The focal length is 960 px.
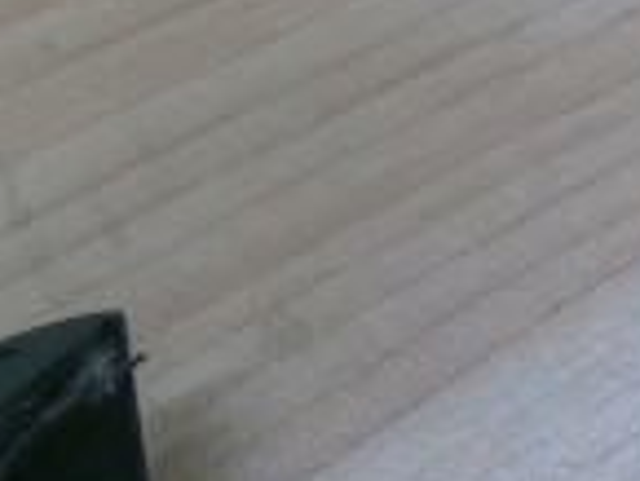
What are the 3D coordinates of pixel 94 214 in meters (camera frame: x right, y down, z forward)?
(-0.027, -0.003, 0.125)

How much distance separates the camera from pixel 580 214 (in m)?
0.119

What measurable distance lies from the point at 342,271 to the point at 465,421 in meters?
0.024

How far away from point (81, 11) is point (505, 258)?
66mm

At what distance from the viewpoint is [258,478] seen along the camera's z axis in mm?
108

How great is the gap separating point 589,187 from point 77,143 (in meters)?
0.065

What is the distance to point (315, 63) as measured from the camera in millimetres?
132

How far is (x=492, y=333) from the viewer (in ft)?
0.366

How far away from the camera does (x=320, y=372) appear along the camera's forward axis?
0.369ft

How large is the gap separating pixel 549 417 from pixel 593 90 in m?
0.047

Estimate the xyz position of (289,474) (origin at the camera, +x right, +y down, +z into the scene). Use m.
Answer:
(-0.003, 0.026, 0.108)

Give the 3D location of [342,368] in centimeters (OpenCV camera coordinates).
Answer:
(0.3, 1.5, 11.2)

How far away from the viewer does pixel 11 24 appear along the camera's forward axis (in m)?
0.138

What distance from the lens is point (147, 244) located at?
4.80 inches

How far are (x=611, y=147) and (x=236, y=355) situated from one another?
0.054 m

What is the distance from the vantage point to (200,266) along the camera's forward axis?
120 mm

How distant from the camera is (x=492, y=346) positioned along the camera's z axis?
111 mm
